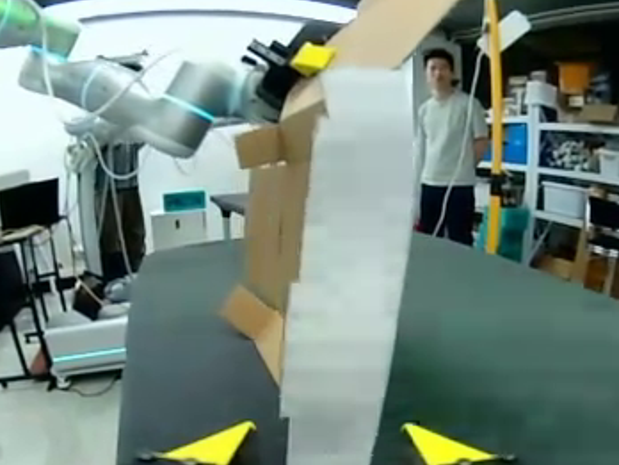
Which of the two, the surface at [109, 293] or the surface at [306, 123], is further from the camera? Use a full sentence.

When the surface at [109, 293] and the surface at [306, 123] are compared by camera distance, the farther is the surface at [109, 293].

Which is closer to the camera if you compare the surface at [105, 179] and the surface at [589, 314]? Use a full sentence.

Between the surface at [105, 179] and the surface at [589, 314], the one closer to the camera is the surface at [589, 314].

Distance of the surface at [580, 106] from the lens in meters? Use a full sentence.

The distance from the camera to the surface at [580, 106] is 2.13 m.

